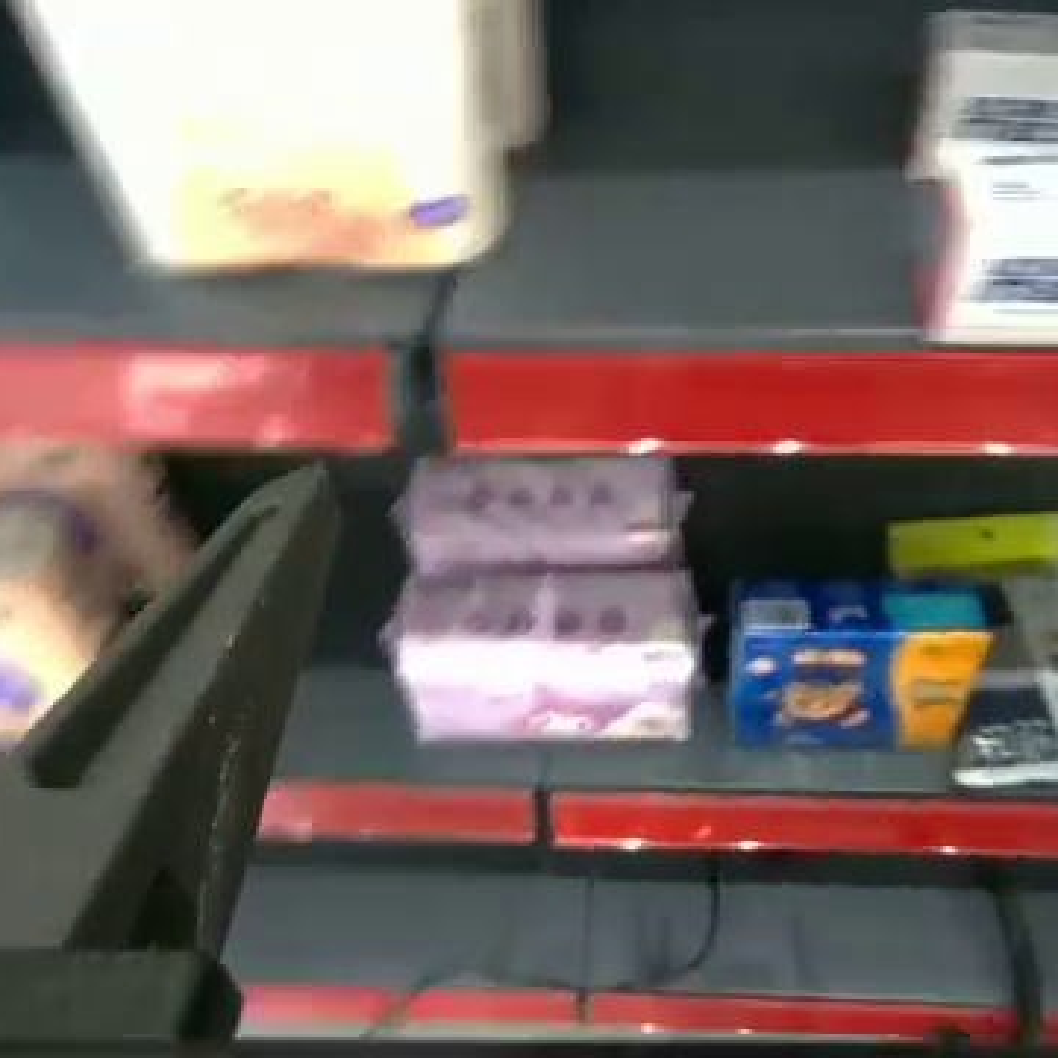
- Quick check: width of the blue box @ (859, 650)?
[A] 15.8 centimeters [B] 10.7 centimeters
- A
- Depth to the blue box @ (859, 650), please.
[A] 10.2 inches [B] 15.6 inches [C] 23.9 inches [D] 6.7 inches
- C
